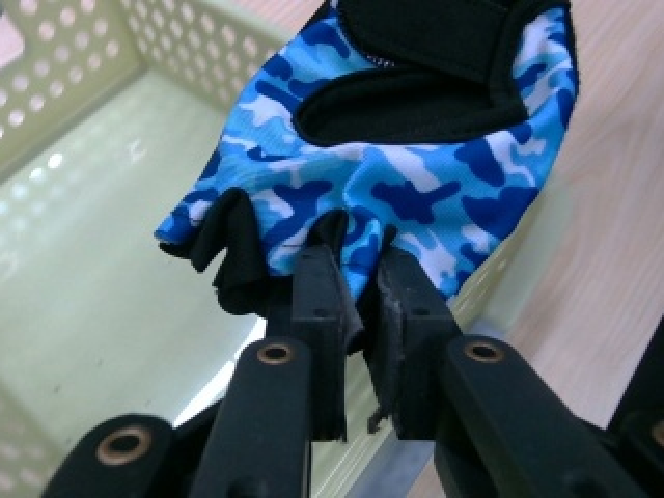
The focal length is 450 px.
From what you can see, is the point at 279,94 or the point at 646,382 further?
the point at 646,382

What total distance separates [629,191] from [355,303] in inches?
9.53

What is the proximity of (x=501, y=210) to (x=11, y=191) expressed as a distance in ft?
0.930

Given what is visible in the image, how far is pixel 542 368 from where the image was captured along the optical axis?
21.7 cm

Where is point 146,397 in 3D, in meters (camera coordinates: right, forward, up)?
(-0.088, 0.209, -0.070)

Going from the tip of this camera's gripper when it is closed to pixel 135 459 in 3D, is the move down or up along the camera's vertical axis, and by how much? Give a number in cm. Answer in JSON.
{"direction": "down", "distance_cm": 1.9}

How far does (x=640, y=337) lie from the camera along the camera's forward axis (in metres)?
0.224

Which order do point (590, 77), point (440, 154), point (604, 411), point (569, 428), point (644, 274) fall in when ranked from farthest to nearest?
point (590, 77)
point (644, 274)
point (604, 411)
point (440, 154)
point (569, 428)

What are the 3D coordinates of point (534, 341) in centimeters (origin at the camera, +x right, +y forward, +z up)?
(9.8, 22.3, -4.5)

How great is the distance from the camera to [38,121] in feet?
0.894

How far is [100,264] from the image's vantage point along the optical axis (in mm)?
240

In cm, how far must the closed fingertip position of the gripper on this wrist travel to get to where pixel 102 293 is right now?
17.6

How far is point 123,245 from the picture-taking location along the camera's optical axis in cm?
24.5

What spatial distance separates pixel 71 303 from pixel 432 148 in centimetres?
21.4

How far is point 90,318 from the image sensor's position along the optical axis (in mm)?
226

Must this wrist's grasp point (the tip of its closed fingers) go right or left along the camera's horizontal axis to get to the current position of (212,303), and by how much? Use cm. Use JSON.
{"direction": "left", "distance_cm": 6.8}

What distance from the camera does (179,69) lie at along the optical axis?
0.279 meters

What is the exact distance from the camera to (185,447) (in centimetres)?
6.1

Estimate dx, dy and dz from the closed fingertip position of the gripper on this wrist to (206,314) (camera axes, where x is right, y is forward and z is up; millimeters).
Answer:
(-70, 115, -27)

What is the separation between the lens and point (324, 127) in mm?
102

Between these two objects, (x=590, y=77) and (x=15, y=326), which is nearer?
(x=15, y=326)

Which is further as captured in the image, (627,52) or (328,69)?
(627,52)

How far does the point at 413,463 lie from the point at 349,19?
0.374ft

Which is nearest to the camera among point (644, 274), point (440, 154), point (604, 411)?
point (440, 154)

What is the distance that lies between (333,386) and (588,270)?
0.705 feet

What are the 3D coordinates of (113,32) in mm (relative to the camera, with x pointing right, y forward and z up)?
(-140, 279, 139)

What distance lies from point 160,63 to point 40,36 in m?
0.068
